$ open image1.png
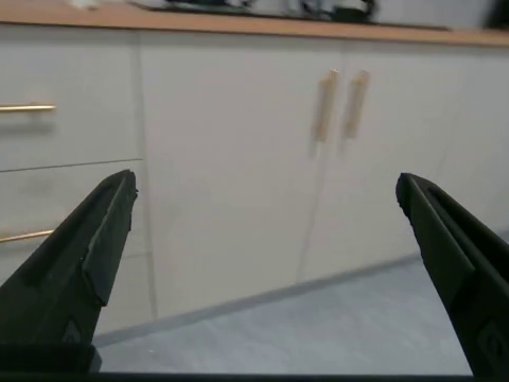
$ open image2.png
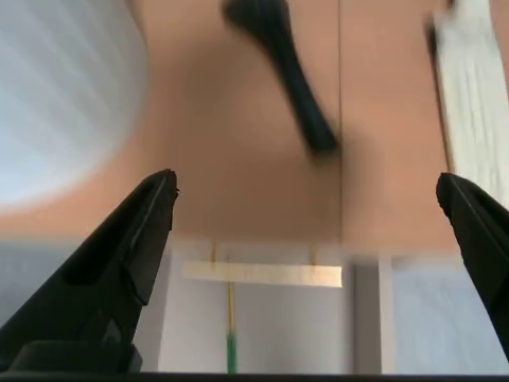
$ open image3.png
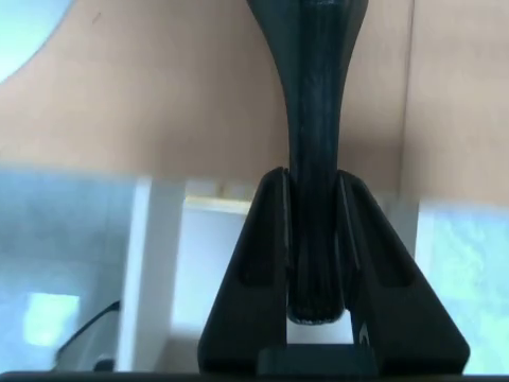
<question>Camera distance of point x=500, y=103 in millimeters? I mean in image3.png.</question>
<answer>152 millimeters</answer>
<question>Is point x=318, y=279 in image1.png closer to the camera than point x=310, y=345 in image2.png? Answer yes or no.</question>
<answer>No</answer>
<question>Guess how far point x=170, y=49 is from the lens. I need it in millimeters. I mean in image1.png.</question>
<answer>554 millimeters</answer>
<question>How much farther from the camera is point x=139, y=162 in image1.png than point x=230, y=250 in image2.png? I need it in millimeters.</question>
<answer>407 millimeters</answer>
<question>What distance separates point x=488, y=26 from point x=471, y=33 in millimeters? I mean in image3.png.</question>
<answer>9 millimeters</answer>
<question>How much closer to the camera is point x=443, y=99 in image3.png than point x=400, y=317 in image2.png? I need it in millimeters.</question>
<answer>783 millimeters</answer>
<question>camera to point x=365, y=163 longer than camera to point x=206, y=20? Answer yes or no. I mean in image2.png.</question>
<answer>No</answer>
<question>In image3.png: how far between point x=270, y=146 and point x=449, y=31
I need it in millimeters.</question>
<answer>104 millimeters</answer>
